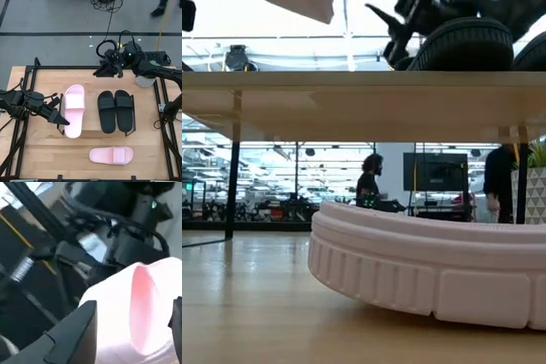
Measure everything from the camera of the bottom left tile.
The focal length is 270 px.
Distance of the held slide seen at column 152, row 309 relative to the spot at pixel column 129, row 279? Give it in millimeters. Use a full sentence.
The distance of the spot at pixel column 129, row 279 from the held slide seen at column 152, row 309 is about 33 millimeters.

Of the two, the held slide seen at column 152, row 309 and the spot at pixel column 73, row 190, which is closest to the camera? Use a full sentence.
Of the spot at pixel column 73, row 190 and the held slide seen at column 152, row 309, the one nearer the lens is the held slide seen at column 152, row 309.

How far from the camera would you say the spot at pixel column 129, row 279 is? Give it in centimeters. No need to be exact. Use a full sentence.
Seen from the camera, the spot at pixel column 129, row 279 lies at a depth of 24 centimeters.

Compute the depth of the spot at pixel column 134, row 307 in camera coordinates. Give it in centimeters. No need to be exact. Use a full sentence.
Looking through the camera, the spot at pixel column 134, row 307 is about 23 centimeters away.

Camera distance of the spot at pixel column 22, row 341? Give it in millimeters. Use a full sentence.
From the lens, the spot at pixel column 22, row 341 is about 2383 millimeters away.

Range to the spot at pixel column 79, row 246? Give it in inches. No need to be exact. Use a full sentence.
The camera sees the spot at pixel column 79, row 246 at a depth of 14 inches.

